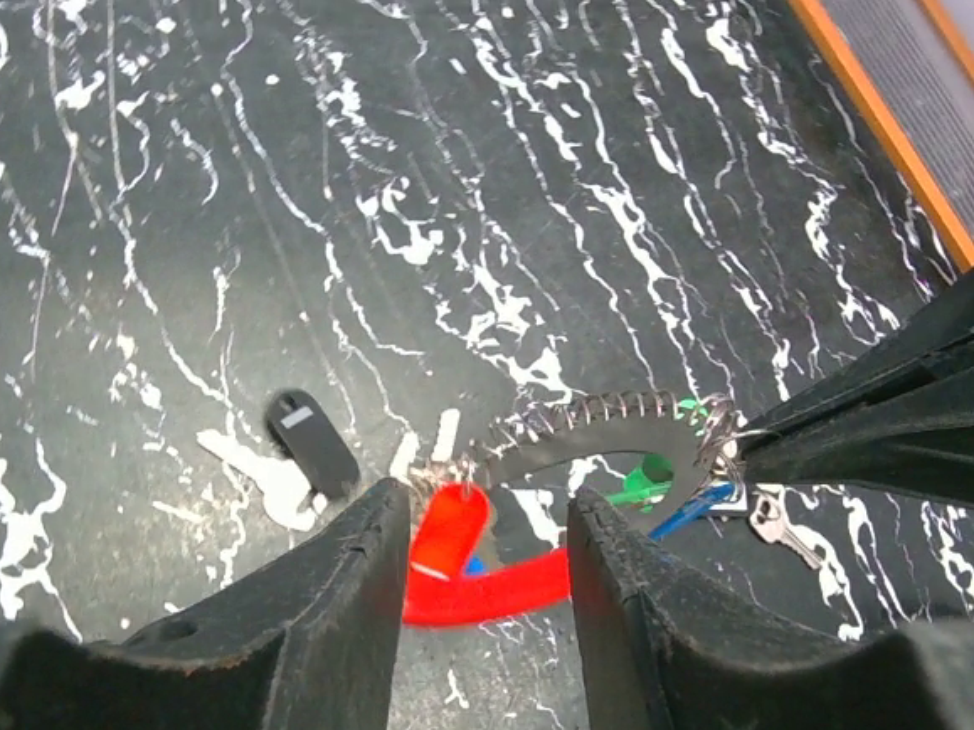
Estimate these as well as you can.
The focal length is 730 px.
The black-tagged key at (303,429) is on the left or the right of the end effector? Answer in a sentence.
Aligning the TCP with the black-tagged key at (303,429) requires a shift to the left.
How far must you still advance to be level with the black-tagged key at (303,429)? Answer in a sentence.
For the fingertips to be even with the black-tagged key at (303,429), the arm must advance 0.097 meters.
